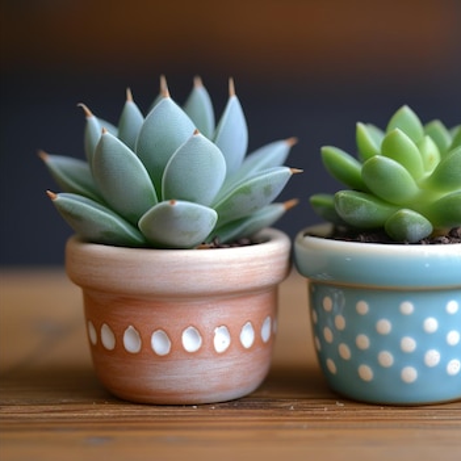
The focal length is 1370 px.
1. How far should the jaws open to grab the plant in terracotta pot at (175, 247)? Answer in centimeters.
7.2cm.
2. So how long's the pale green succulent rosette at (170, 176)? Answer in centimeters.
7.7cm.
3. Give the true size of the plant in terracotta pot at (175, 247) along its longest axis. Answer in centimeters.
10.5cm.
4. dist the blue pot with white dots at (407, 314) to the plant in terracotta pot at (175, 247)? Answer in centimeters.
7.8cm.
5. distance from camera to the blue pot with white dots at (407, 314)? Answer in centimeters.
44.5cm.
